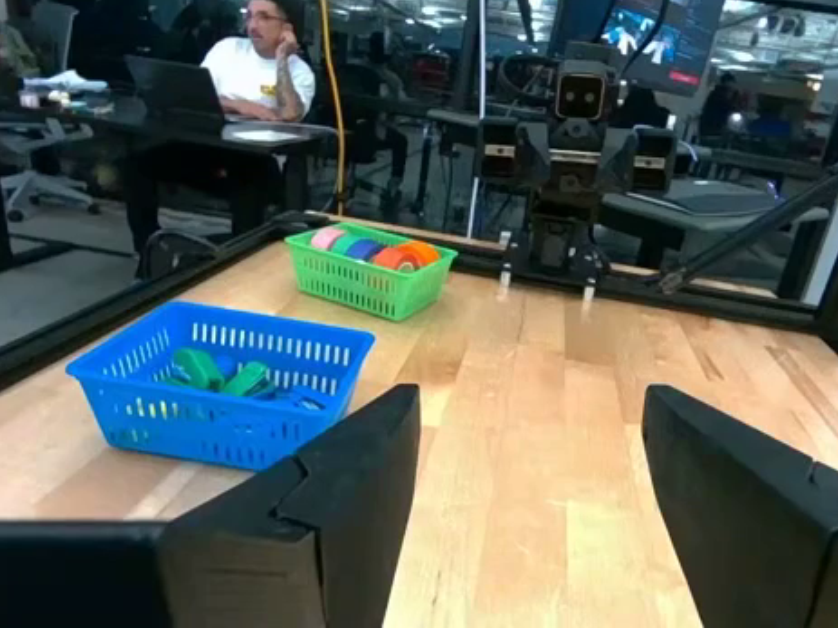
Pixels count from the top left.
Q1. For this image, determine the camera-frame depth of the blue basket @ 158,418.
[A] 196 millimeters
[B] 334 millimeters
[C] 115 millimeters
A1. B

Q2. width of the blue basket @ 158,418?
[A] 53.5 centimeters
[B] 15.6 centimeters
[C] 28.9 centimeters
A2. B

